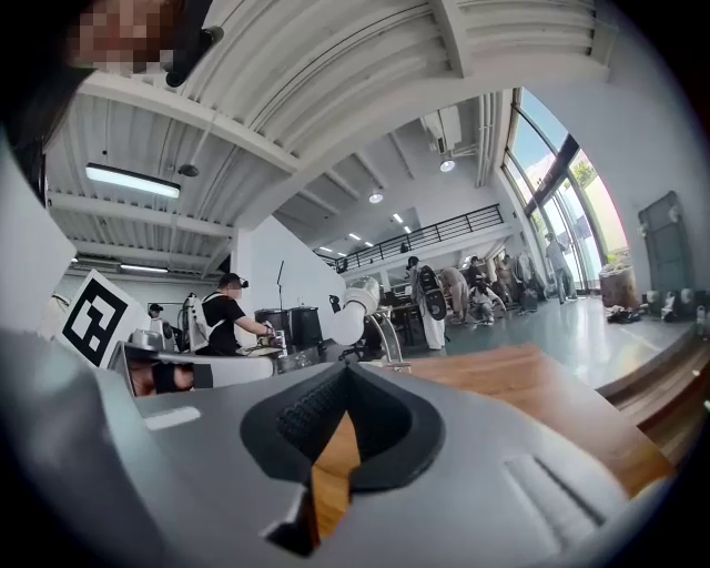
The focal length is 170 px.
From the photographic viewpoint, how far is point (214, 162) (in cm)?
136.5

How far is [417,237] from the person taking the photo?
21.843 ft

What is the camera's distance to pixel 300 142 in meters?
1.482

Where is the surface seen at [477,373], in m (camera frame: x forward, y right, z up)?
(0.597, 0.568, -0.424)

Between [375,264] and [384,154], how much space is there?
14.395 feet

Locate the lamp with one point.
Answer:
[363,313]

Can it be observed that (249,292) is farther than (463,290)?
No

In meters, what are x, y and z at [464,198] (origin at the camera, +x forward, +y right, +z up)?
(5.528, 4.439, 3.243)

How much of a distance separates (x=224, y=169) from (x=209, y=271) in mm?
3469

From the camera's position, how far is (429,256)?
6145 mm

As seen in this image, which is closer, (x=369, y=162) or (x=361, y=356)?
(x=361, y=356)

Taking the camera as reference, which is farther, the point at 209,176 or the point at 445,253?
the point at 445,253

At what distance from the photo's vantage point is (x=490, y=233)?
498.9cm

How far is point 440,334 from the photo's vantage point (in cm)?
238.1

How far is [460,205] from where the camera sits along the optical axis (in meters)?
5.623

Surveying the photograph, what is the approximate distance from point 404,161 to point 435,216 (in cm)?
253.1

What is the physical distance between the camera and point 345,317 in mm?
235

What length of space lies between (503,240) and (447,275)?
3.672 m
